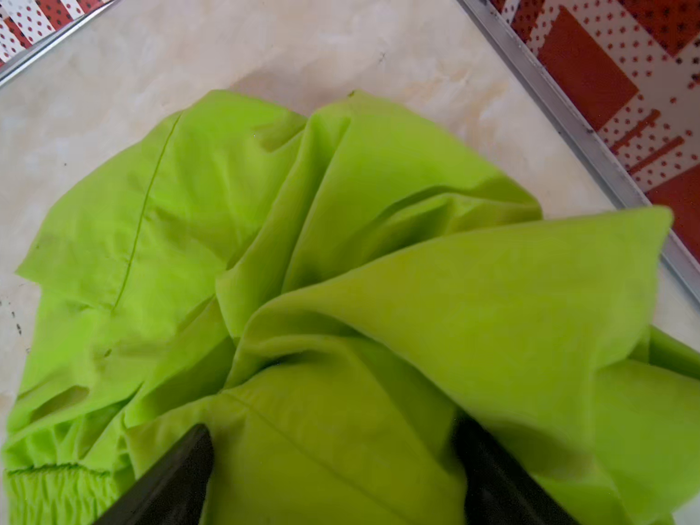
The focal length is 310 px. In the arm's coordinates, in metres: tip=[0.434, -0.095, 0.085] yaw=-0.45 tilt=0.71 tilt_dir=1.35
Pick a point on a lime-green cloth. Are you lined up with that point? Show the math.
Lime-green cloth: at (238, 233)
Spot straight below the gripper: (359, 401)
Offset right in the picture ≈ -0.048 m
Offset up in the picture ≈ 0.074 m
Picture right, in the arm's axes = (cos(yaw), sin(yaw)) = (cos(-0.45), sin(-0.45)) = (0.900, -0.435)
Picture up, in the arm's axes = (-sin(yaw), cos(yaw)) = (0.435, 0.900)
Move = offset right × picture right + offset up × picture up = -0.048 × (0.900, -0.435) + 0.074 × (0.435, 0.900) = (-0.011, 0.087) m
Target = tip + move = (0.434, -0.095) + (-0.011, 0.087) = (0.423, -0.008) m
Distance to move = √((-0.011)² + 0.087²) = 0.088 m
Lined up (within 0.02 m)? 0.088 ≥ 0.02, so no
